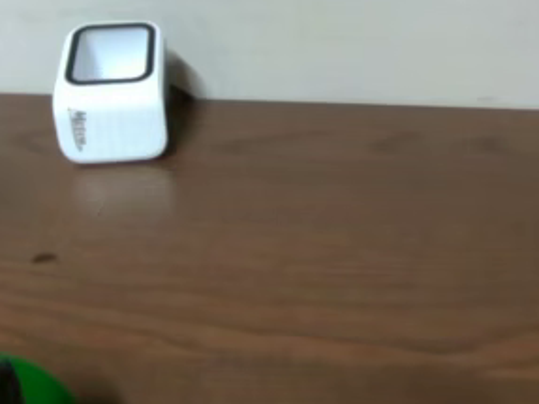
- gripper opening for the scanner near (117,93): 88 mm
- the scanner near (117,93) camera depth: 484 mm
